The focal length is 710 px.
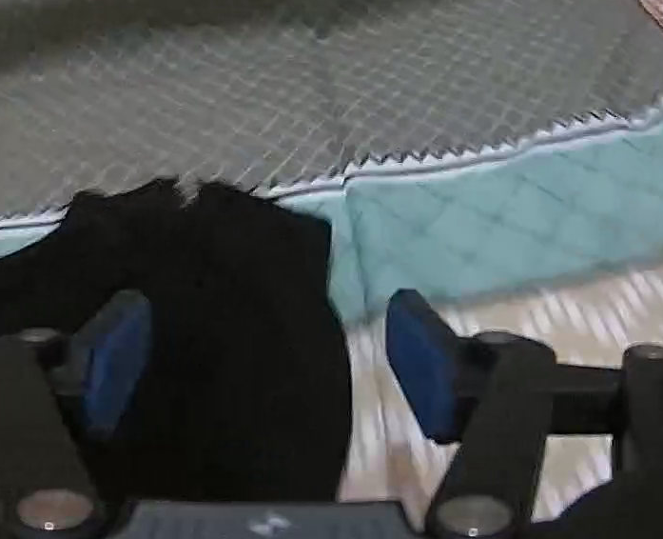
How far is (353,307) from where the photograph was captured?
24.4 centimetres

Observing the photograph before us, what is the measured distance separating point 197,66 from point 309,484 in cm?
25.0

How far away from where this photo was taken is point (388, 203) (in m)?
0.280

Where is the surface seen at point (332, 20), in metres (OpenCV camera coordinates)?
(0.002, -0.138, 0.381)

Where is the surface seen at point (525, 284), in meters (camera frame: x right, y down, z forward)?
(0.068, 0.007, 0.244)

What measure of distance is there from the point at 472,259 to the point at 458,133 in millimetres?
73

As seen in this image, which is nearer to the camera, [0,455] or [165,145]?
[0,455]

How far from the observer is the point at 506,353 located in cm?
9.7

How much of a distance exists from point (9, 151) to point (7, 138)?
0.047 ft

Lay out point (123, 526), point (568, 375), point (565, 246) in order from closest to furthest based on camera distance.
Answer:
point (123, 526) < point (568, 375) < point (565, 246)

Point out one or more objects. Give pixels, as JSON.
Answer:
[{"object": "black pants", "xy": [223, 346]}]

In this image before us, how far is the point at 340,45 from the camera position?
1.196 ft

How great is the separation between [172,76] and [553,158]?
200 mm

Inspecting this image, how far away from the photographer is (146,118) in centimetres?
33.7

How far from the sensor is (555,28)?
1.152 ft

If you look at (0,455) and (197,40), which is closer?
(0,455)

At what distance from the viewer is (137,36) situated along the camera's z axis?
1.240 feet

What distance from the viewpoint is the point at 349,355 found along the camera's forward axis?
0.220 m
